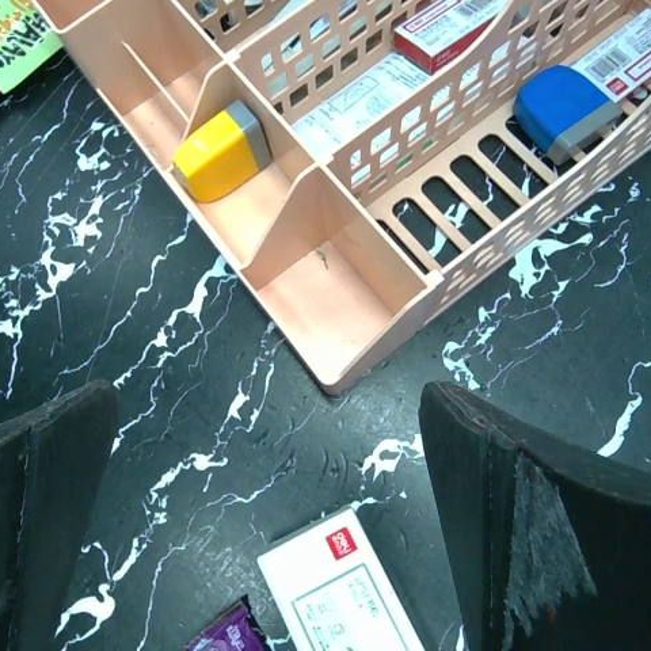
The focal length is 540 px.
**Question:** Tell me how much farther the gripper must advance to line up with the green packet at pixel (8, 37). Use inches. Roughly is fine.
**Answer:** approximately 13 in

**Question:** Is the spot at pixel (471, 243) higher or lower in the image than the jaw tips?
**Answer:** higher

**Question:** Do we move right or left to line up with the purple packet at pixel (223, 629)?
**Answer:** left

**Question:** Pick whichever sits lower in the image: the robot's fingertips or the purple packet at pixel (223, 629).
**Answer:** the purple packet at pixel (223, 629)

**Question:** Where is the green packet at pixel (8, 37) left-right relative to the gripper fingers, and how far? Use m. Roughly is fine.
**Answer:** left by 0.20 m

